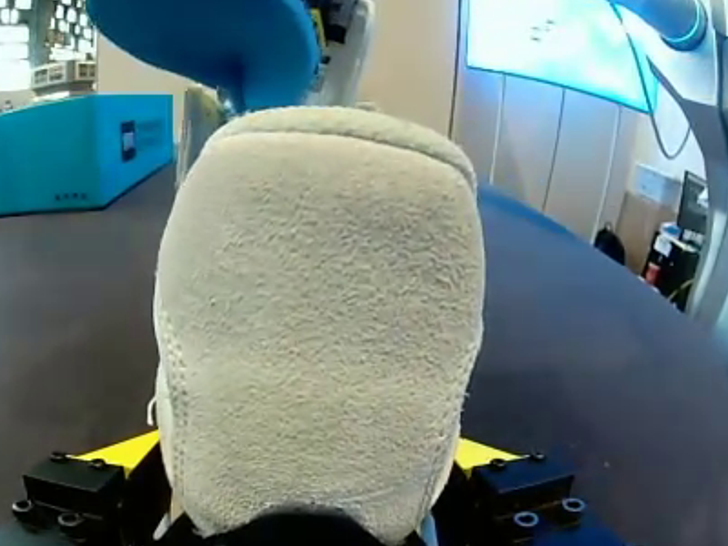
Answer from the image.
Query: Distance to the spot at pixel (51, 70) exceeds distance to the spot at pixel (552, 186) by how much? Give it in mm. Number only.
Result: 387
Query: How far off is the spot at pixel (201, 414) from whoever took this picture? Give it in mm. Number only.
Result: 60
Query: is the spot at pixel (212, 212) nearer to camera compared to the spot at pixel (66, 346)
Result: yes
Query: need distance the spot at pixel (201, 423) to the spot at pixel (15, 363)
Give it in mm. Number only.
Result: 176
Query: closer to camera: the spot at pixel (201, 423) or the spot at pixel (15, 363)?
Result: spot at pixel (201, 423)
